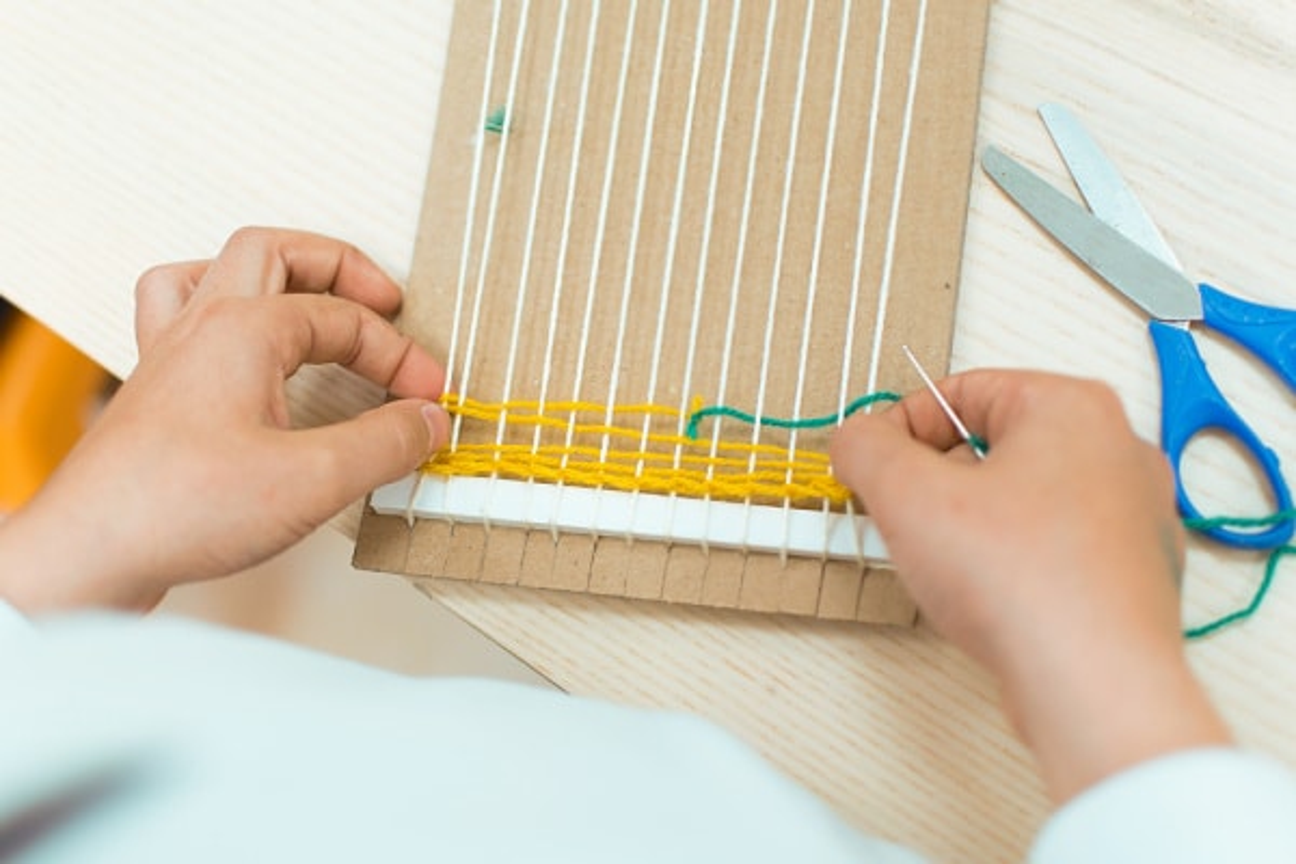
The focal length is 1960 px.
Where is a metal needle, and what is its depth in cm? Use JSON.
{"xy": [947, 407], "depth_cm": 54.4}
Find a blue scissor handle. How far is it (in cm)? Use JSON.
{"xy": [1202, 415], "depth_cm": 56.8}
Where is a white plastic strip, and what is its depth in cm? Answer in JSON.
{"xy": [633, 519], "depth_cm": 57.6}
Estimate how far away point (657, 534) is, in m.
0.574
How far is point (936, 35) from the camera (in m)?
0.597
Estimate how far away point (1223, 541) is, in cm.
56.2
